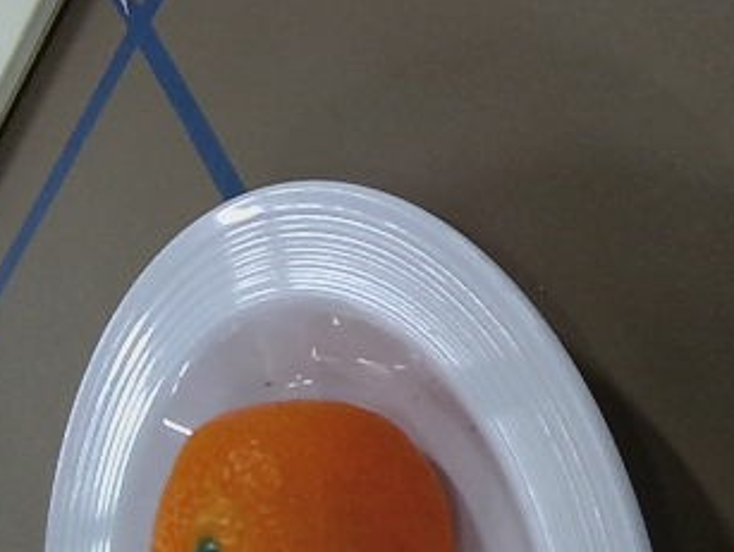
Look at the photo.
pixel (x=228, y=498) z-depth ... 9.6 in
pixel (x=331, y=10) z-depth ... 12.9 in
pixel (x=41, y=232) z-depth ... 17.6 in
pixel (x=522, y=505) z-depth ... 8.8 in
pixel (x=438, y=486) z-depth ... 10.3 in
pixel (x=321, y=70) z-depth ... 13.0 in
